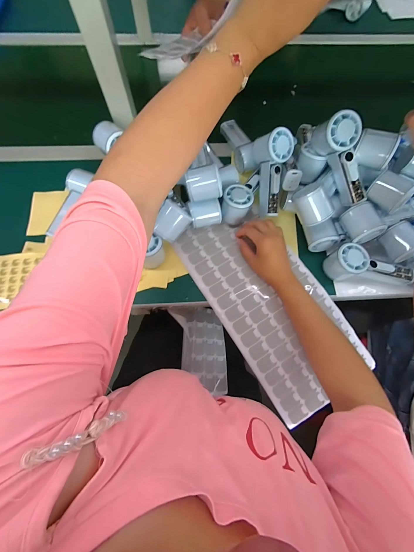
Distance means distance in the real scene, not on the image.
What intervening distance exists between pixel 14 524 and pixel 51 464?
0.02 metres

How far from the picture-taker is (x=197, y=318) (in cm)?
56.4

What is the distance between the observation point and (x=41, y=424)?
0.438ft

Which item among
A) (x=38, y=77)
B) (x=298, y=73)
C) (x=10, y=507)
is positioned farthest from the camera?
(x=38, y=77)

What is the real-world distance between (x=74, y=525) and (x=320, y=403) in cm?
41.3

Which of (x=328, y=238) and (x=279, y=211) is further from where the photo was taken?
(x=279, y=211)

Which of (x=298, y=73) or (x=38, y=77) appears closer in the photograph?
(x=298, y=73)

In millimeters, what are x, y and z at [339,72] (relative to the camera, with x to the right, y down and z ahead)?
(436, -667, 773)

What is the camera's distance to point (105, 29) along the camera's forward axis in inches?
13.42

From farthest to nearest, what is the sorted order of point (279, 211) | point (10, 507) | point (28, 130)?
point (28, 130) > point (279, 211) > point (10, 507)

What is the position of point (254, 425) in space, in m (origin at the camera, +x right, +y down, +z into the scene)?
(0.056, 0.179, 0.283)

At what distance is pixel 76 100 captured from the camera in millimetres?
1614

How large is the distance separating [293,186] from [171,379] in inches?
15.65

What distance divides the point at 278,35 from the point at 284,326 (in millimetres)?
397

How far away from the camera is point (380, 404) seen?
12.78 inches

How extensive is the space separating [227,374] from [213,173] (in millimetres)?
423

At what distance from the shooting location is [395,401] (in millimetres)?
568

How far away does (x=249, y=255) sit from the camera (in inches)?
17.66

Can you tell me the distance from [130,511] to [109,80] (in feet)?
1.79

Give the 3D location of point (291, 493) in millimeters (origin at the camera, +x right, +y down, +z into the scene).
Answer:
(80, 205, 223)

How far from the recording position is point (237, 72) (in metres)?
0.25

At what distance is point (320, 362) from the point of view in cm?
36.8

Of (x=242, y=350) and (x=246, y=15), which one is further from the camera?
(x=242, y=350)
